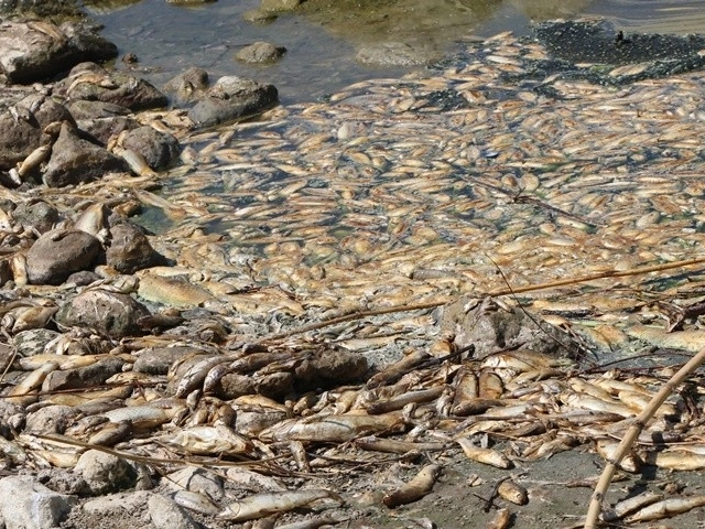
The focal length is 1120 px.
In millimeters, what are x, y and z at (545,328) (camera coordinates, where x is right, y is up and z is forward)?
(1008, -336, 5853)

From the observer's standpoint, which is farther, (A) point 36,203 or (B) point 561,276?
(A) point 36,203

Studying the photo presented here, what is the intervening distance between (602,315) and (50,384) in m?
3.00

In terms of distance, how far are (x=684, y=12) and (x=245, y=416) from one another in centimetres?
854

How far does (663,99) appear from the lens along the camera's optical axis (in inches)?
375

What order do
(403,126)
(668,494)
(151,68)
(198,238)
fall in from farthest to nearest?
(151,68) → (403,126) → (198,238) → (668,494)

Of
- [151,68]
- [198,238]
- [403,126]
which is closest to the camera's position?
[198,238]

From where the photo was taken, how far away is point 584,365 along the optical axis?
18.6 ft

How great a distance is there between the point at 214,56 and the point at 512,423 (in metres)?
8.64

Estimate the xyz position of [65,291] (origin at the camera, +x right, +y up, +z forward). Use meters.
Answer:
(-1.91, -0.18, 7.40)

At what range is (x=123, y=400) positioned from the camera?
565cm

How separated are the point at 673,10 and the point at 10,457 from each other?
9.48 metres

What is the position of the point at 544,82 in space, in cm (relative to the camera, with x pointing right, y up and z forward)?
(178, 169, 1038)

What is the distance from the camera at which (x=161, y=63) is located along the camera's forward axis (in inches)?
503

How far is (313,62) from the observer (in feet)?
39.9

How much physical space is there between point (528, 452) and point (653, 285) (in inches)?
82.6

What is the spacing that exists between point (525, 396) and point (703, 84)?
17.6 ft

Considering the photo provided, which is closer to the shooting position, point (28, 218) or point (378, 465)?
point (378, 465)

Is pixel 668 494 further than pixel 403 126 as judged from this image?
No

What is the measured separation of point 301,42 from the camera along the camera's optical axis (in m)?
12.9

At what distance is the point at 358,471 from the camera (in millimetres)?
4799

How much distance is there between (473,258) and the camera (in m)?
7.25

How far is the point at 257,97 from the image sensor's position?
1071 centimetres
